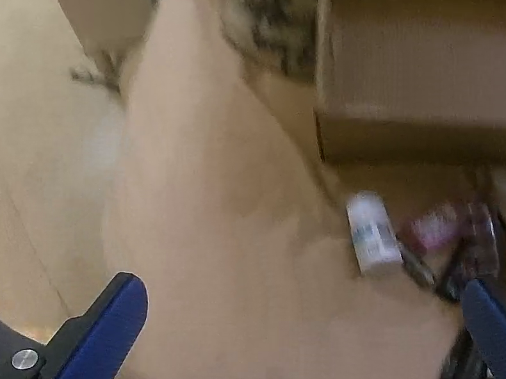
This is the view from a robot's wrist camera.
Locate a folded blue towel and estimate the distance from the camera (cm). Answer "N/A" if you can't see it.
N/A
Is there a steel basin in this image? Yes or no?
No
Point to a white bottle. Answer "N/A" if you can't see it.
(371, 232)
